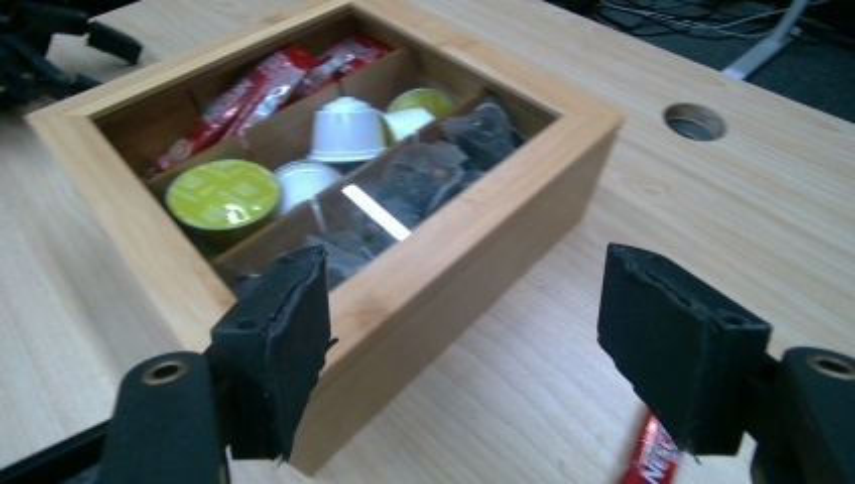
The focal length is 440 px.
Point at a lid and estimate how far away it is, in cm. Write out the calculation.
Position in the image: (224, 194)
Opposite edges: (166, 194), (279, 194)
Apparent size = 279 - 166 = 113 px
True size ~ 5.4 cm
Distance = focal length * true size / apparent size = 440 * 5.4 / 113 = 21.0 cm
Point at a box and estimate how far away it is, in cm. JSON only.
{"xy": [404, 307], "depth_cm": 17.0}
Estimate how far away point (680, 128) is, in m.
0.37
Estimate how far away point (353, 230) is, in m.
0.23
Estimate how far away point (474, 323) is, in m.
0.26
